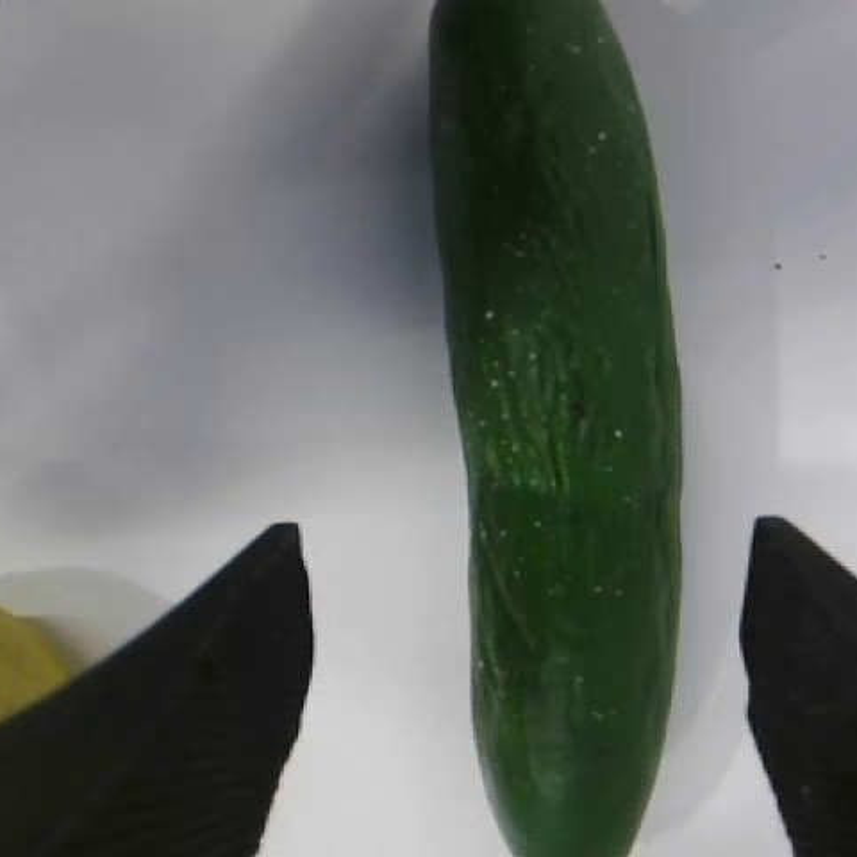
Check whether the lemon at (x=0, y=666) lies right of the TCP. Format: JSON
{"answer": false}

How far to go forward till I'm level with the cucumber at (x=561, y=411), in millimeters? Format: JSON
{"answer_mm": 39}

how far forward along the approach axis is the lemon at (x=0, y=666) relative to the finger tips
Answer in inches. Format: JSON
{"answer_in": 1.5}

